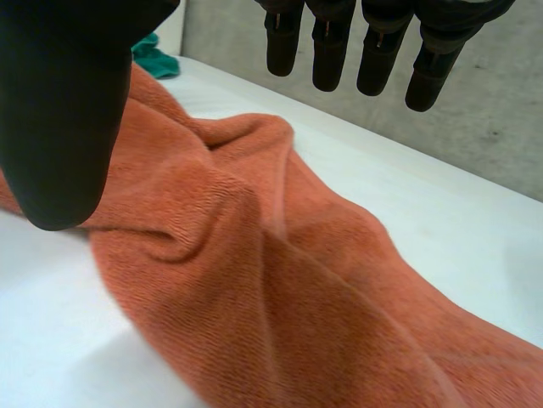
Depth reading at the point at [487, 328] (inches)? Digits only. 10.5
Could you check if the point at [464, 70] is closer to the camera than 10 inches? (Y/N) N
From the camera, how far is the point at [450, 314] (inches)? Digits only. 10.8
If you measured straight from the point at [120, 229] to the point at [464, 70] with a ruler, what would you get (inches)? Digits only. 23.5
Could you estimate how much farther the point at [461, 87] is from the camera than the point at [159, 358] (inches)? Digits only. 14.5
